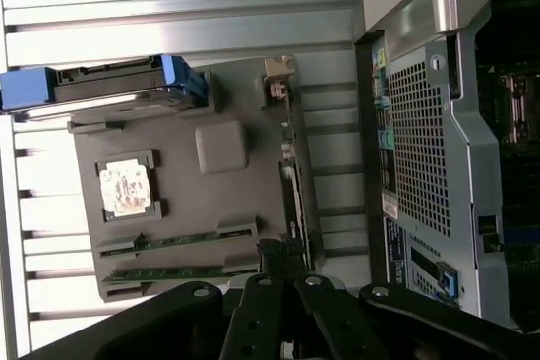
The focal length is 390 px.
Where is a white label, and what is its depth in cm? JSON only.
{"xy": [390, 203], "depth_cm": 33.4}
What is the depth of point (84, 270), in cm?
37.4
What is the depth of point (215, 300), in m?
0.10
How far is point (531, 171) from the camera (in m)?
0.35
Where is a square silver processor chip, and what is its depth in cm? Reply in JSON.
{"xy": [126, 190], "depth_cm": 35.0}
